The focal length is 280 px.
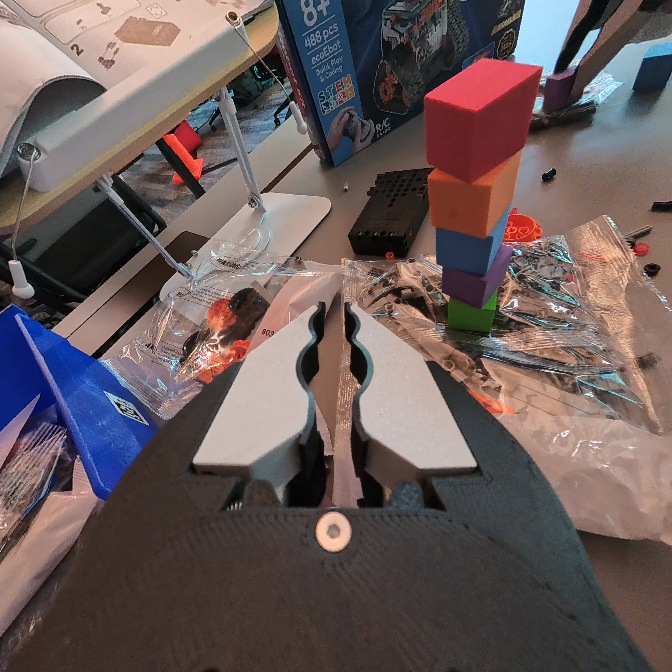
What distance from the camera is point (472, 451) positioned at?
2.61 inches

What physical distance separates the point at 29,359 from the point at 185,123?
166.12 inches

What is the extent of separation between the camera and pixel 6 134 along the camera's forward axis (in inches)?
6.59

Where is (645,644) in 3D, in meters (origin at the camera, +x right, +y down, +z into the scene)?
(0.120, 0.119, 0.109)

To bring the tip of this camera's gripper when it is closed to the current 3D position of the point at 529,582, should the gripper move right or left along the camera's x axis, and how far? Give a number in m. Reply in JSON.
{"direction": "right", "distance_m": 0.030}

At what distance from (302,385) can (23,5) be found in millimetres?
339

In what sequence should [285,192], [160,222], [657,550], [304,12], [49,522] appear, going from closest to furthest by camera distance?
[657,550]
[49,522]
[304,12]
[285,192]
[160,222]

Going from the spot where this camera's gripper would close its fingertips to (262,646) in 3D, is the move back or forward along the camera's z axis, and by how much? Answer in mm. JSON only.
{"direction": "back", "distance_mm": 114}

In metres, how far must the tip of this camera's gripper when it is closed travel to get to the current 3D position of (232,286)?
0.18

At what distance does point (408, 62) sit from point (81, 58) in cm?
35.0

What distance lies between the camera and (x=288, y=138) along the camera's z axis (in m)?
0.55

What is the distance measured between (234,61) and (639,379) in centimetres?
37.5

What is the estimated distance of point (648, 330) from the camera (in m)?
0.15

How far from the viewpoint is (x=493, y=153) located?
100 mm

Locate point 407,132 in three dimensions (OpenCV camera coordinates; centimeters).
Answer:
(10.1, -28.7, 39.8)

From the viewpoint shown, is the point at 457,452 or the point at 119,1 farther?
the point at 119,1

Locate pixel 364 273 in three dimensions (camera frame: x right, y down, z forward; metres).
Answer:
(0.024, -0.054, 0.242)

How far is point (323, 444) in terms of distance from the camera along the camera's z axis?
0.19 metres

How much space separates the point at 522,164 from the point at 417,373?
31.1 cm

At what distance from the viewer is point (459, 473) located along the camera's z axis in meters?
0.06

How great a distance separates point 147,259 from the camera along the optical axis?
0.47 meters

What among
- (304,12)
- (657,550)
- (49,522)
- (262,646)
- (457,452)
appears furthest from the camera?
(304,12)

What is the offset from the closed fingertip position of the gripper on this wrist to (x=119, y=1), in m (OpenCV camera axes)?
(-0.167, -0.242, 0.066)

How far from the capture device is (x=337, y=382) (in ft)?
0.71

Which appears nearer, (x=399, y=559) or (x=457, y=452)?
(x=399, y=559)

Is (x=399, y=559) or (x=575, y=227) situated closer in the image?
(x=399, y=559)

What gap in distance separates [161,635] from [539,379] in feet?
0.58
